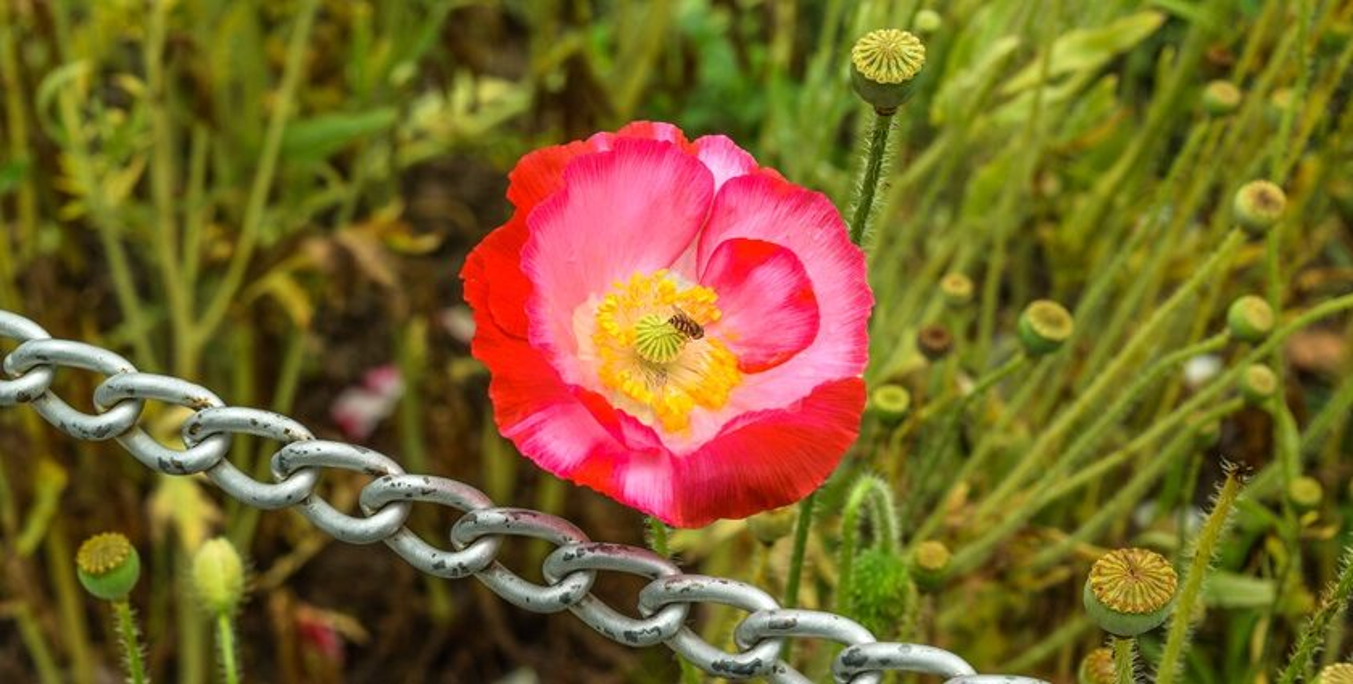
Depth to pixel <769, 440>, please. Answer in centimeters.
About 35.4 centimetres from the camera.
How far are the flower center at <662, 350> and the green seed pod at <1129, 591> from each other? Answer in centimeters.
Straight line: 8.8 centimetres.
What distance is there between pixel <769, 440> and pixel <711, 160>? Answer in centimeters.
About 5.2 centimetres.
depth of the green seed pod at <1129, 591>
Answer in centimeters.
Roughly 33.7 centimetres from the viewpoint.
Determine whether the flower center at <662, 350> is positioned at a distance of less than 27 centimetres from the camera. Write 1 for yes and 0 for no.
0
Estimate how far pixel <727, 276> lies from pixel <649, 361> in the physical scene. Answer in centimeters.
roughly 2.1 centimetres
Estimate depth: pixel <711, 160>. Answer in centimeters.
Close to 38.0 centimetres.
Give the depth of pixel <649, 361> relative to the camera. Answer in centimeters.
Estimated at 39.5 centimetres.
